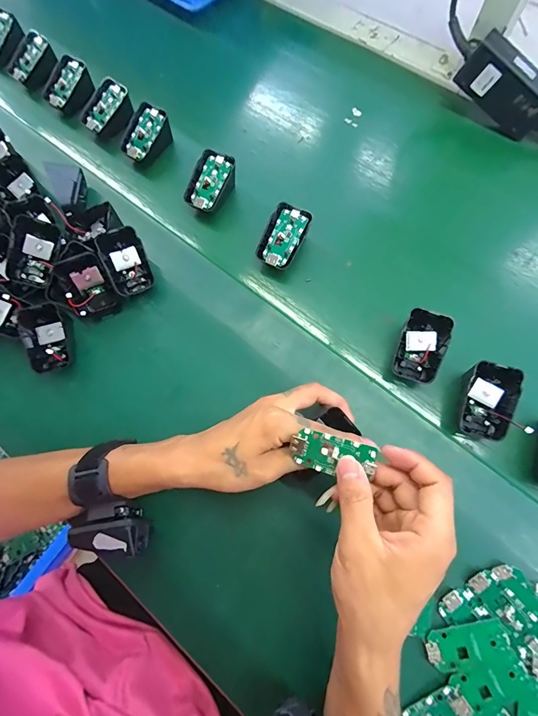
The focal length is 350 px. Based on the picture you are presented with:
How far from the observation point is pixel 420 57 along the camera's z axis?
1.627 feet

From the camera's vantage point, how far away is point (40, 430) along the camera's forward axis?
0.369 metres

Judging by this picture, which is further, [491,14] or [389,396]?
[491,14]

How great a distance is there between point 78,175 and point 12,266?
0.454ft

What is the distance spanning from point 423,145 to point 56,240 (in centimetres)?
49.4

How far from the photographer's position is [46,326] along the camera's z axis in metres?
0.371

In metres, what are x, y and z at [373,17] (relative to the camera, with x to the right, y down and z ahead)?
(0.157, -0.512, 0.524)

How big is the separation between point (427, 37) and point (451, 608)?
0.713 m

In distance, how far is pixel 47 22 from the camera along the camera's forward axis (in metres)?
0.764

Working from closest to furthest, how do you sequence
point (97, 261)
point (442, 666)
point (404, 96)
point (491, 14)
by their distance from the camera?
point (442, 666) → point (97, 261) → point (491, 14) → point (404, 96)

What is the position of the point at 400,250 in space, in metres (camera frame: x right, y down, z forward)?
(0.194, -0.157, 0.512)

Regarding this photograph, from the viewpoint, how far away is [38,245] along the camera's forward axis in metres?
0.375

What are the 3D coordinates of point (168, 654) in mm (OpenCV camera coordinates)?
(-105, 310, 364)

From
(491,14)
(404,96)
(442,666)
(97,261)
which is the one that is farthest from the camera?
(404,96)

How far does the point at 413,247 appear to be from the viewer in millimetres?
511

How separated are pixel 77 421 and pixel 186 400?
0.120 meters

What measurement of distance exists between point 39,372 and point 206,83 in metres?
0.636

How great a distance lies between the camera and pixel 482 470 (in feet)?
1.064

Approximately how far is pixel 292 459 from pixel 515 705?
0.857 ft

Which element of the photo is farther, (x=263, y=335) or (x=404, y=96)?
(x=404, y=96)

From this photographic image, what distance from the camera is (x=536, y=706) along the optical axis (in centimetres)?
27.3

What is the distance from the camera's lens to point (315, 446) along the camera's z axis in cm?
26.8
